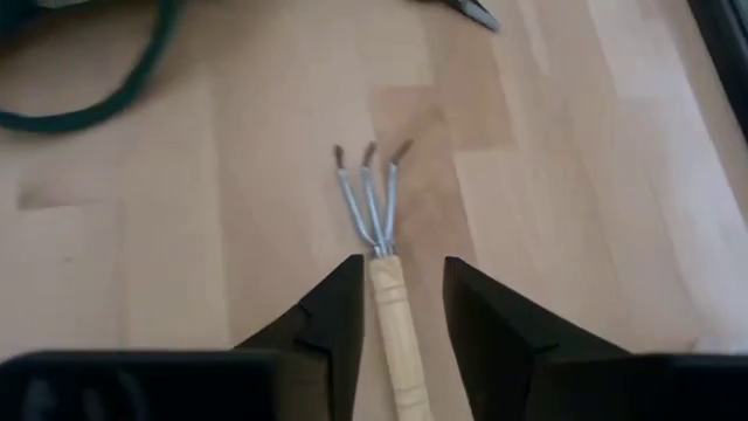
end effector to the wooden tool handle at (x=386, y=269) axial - 8.8 cm
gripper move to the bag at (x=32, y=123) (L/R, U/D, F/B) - left by 18.3 cm, up by 2.9 cm and forward by 9.6 cm
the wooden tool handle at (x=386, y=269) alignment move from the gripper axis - left by 0.4 cm and down by 4.9 cm
